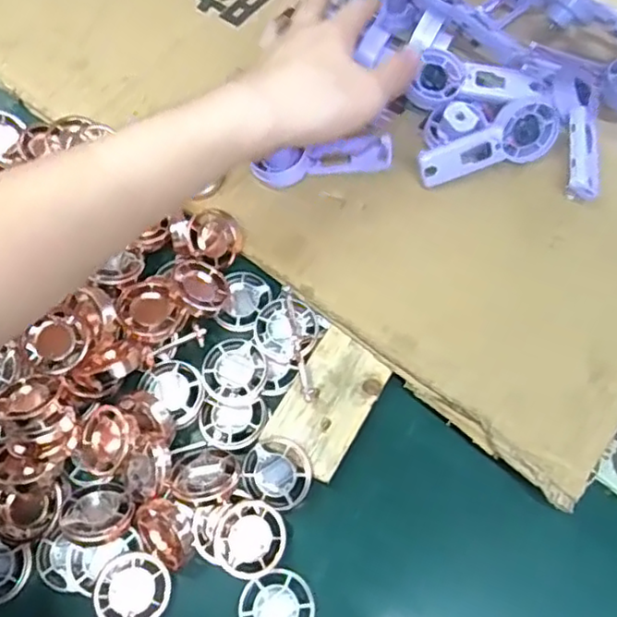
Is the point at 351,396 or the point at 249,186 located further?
the point at 249,186

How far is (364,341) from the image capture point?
38.5 cm

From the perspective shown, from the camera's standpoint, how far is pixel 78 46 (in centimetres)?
50.0

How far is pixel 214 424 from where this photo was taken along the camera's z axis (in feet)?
1.25

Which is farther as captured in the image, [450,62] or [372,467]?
[450,62]

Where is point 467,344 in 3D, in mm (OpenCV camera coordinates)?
(92, 21, 377)

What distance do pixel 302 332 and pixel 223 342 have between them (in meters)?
0.05

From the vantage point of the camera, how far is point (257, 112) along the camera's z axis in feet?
1.08

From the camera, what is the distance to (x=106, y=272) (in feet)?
1.31

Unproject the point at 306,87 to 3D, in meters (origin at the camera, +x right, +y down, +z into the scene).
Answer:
(-0.001, -0.117, 0.344)

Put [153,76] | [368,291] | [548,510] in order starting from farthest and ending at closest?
1. [153,76]
2. [368,291]
3. [548,510]

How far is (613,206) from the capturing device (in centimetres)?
41.1

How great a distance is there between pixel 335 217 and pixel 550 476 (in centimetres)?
20.0

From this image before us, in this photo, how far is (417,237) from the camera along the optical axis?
412 millimetres

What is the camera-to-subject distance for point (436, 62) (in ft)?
1.42

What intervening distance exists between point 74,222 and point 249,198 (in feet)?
0.50

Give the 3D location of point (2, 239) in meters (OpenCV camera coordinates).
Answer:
(-0.133, -0.030, 0.283)

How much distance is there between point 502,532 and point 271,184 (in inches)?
10.02

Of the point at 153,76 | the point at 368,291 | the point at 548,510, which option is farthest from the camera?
the point at 153,76

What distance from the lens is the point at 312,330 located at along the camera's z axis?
0.40 m

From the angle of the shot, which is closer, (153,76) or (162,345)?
(162,345)

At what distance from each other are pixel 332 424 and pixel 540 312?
0.454ft

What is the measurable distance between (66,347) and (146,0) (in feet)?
0.99
